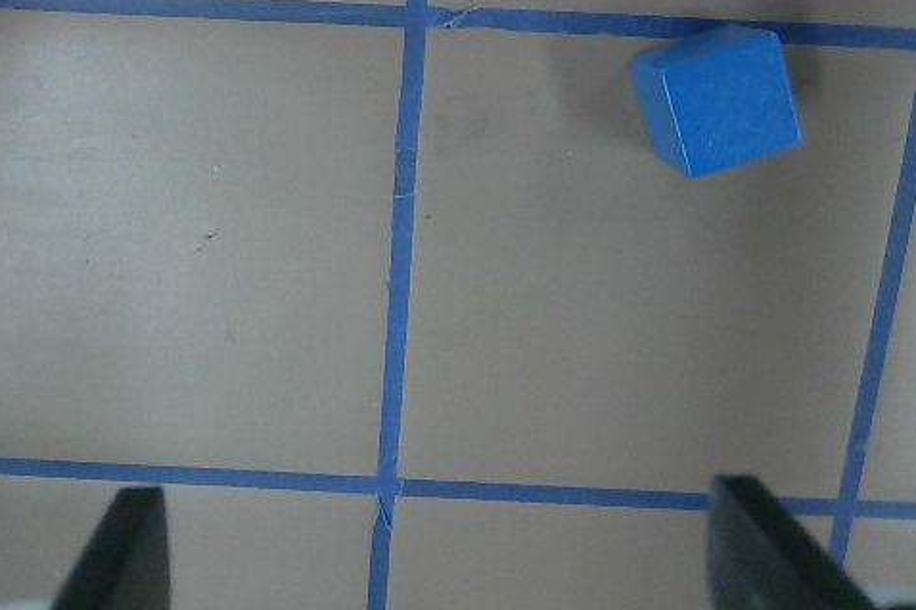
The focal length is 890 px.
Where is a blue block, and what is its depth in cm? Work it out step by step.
Pixel: (717, 104)
Opposite edges: (646, 120), (788, 78)
Apparent size = √((788 - 646)² + (120 - 78)²) = 148 px
Physical size ≈ 5.9 cm
Distance from the camera = focal length × physical size / apparent size = 890 × 5.9 / 148 = 35.5 cm
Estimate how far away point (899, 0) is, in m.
0.400
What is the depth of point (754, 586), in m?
0.128
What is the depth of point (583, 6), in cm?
40.4
